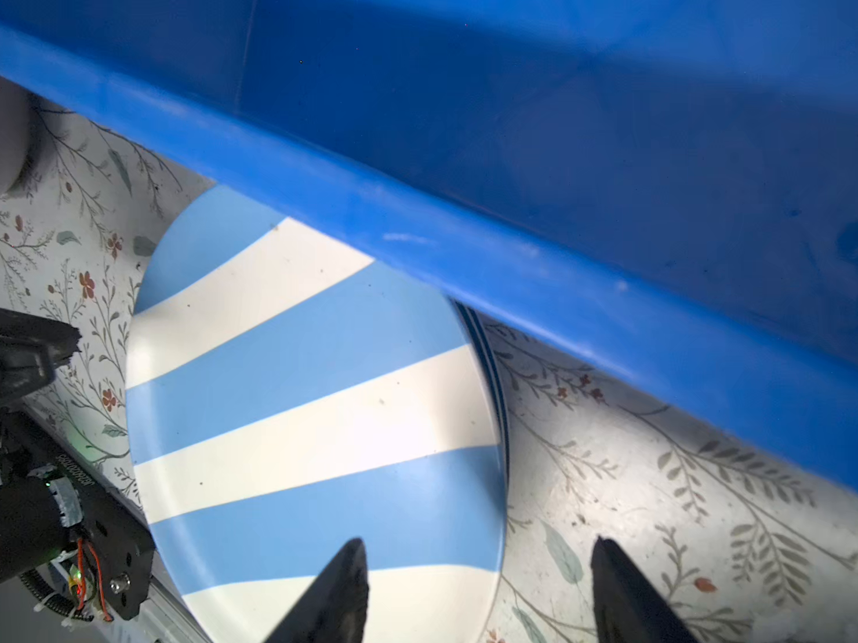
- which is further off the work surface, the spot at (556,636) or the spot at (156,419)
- The spot at (156,419).
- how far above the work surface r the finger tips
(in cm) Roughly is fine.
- 7 cm.
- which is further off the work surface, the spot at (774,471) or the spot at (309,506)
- The spot at (309,506).
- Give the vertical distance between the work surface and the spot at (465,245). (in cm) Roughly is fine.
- 10 cm.
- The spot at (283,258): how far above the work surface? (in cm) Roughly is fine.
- 4 cm.
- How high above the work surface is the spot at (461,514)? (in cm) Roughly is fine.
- 5 cm.
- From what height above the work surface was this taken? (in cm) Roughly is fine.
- 15 cm.
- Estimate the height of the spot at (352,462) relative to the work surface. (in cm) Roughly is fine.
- 4 cm.
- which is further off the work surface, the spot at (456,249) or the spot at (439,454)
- The spot at (456,249).
